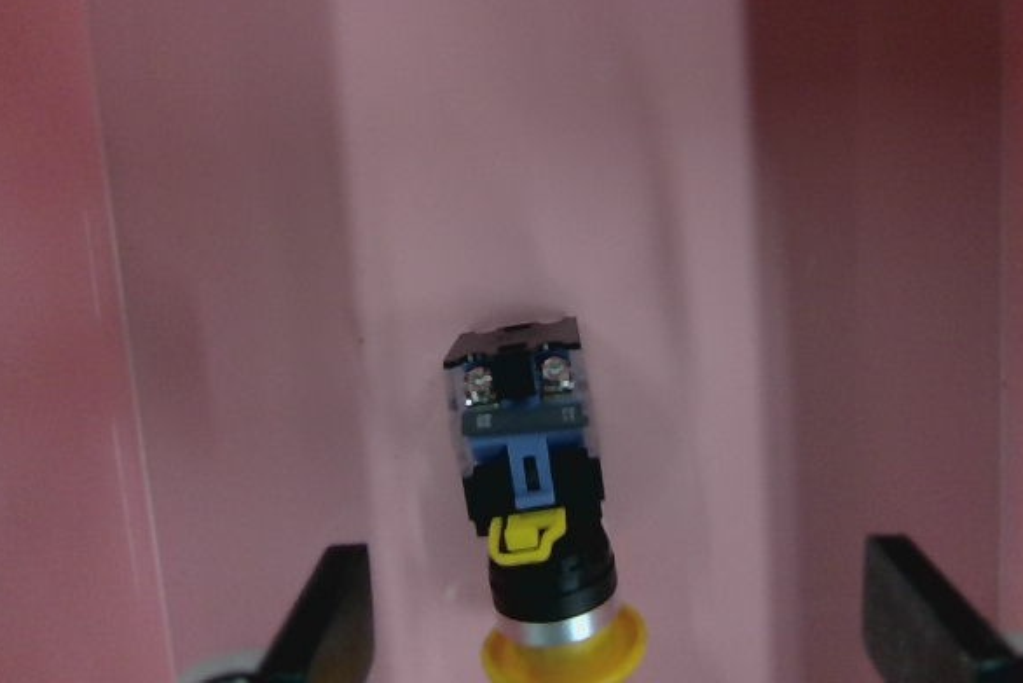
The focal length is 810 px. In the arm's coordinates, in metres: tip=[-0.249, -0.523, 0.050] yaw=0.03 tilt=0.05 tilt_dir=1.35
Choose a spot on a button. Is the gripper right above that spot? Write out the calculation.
Button: pixel (522, 509)
Where the gripper would land: (607, 534)
Offset right in the picture: about -0.018 m
Offset up in the picture: about 0.009 m
Picture right, in the arm's axes = (cos(yaw), sin(yaw)) = (cos(0.03), sin(0.03)) = (1.000, 0.030)
Picture up, in the arm's axes = (-sin(yaw), cos(yaw)) = (-0.030, 1.000)
Move = offset right * picture right + offset up * picture up = -0.018 * (1.000, 0.030) + 0.009 * (-0.030, 1.000) = (-0.018, 0.008) m
Target = tip + move = (-0.249, -0.523) + (-0.018, 0.008) = (-0.267, -0.515) m
Distance to move = sqrt((-0.018)^2 + 0.008^2) = 0.01970 m
Lined up (within 0.02 m)? 0.01970 < 0.02, so yes
